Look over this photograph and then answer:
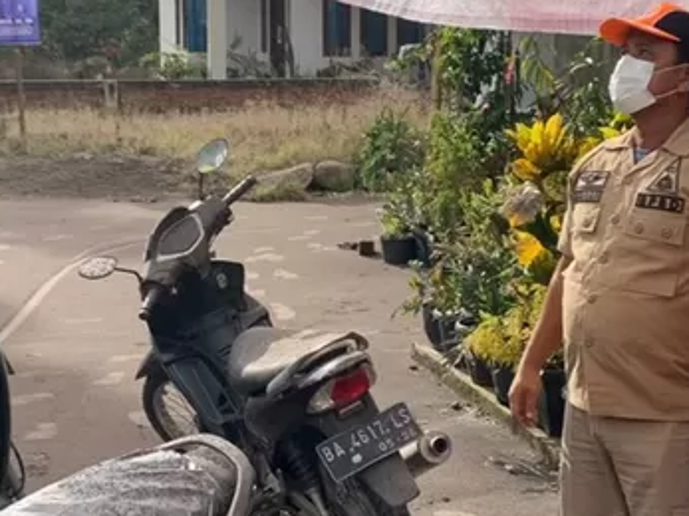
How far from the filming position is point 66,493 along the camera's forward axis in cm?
337

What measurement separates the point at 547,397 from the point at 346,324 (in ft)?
10.3

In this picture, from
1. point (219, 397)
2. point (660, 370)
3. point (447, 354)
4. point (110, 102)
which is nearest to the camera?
point (660, 370)

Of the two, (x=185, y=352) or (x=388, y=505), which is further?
(x=185, y=352)

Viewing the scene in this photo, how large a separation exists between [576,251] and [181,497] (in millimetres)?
1299

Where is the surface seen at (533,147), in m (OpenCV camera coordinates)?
(0.81, -0.47, 6.20)

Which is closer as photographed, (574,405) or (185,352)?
(574,405)

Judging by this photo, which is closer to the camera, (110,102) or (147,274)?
(147,274)

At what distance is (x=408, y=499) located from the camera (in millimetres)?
4514

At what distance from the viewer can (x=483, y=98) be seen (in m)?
8.67

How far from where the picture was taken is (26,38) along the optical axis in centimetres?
2017

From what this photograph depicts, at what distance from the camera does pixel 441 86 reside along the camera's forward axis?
914 centimetres

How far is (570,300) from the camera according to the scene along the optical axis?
3906 millimetres

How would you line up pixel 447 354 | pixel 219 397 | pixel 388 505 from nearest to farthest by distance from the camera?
1. pixel 388 505
2. pixel 219 397
3. pixel 447 354

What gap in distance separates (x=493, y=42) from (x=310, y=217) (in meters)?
5.89

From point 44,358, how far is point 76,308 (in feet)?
5.07

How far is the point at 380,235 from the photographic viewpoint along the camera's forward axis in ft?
40.7

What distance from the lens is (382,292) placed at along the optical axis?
10275mm

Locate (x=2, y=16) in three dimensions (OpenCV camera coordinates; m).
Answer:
(-4.85, -3.43, 20.00)

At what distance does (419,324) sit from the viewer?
913cm

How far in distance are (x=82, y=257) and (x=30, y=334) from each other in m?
3.07

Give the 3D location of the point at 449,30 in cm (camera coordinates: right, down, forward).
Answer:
(64, -139, 880)

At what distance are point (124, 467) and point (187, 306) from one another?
6.56ft
